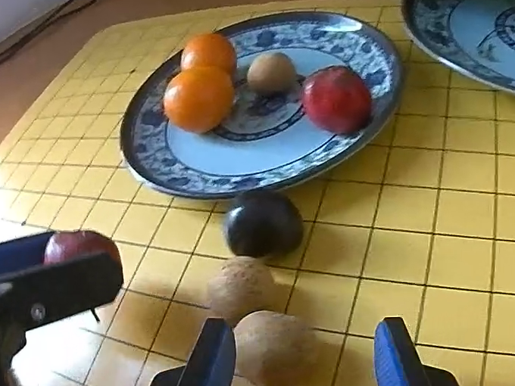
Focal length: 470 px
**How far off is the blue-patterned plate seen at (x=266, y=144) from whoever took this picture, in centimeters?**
The depth is 21.4 cm.

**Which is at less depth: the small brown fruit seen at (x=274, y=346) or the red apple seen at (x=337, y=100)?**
The nearer one is the small brown fruit.

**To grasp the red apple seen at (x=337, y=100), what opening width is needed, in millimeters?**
29 mm wide.

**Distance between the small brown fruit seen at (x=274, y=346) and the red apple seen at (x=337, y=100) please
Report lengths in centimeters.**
About 10.4 cm, straight-line.

